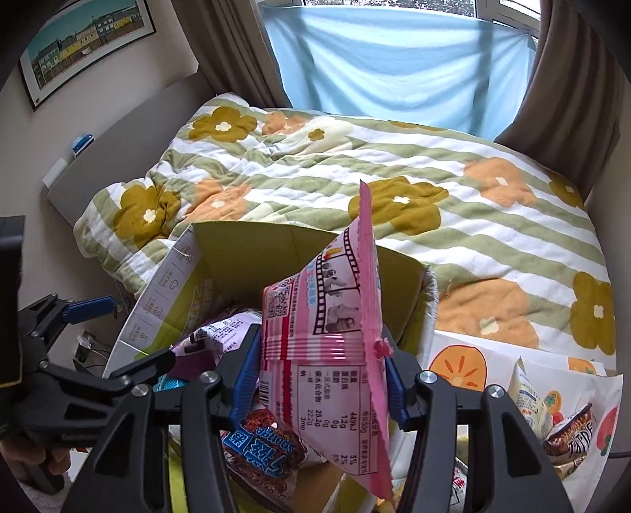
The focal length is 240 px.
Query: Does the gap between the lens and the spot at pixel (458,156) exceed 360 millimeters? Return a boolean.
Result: True
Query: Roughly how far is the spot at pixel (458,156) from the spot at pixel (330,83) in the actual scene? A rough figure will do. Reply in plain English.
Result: The spot at pixel (458,156) and the spot at pixel (330,83) are 817 millimeters apart.
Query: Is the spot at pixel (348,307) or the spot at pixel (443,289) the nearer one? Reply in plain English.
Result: Comparing the spot at pixel (348,307) with the spot at pixel (443,289), the nearer to the camera is the spot at pixel (348,307).
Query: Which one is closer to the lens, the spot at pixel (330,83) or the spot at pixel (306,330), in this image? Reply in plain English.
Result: Checking the spot at pixel (330,83) against the spot at pixel (306,330), the one with less depth is the spot at pixel (306,330).
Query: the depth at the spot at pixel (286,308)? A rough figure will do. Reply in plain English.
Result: By my estimate, the spot at pixel (286,308) is 103 millimeters from the camera.
